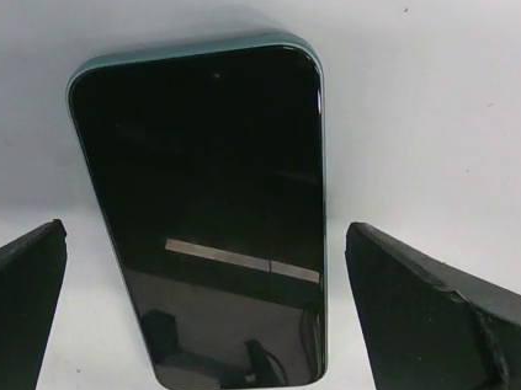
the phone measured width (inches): 2.8
